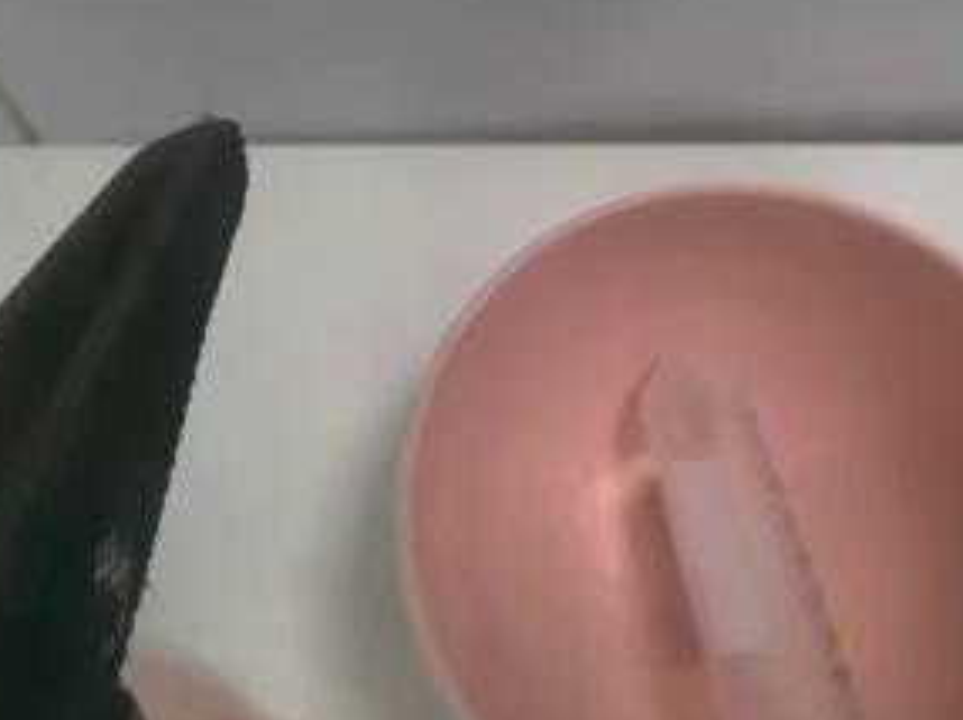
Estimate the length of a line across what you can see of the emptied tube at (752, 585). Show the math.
Actual size: about 3.3 cm
Opposite edges: (687, 604), (811, 570)
Apparent size = sqrt((811 - 687)^2 + (604 - 570)^2) = 129 px
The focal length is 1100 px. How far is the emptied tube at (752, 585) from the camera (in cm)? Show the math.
Depth = focal length * actual size / apparent size = 1100 * 3.3 / 129 = 28.1 cm
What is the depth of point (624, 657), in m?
0.268
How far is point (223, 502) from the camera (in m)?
0.302
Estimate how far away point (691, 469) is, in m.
0.287
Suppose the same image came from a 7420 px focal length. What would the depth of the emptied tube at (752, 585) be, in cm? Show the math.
Depth = focal length * actual size / apparent size = 7420 * 3.3 / 129 = 189.8 cm
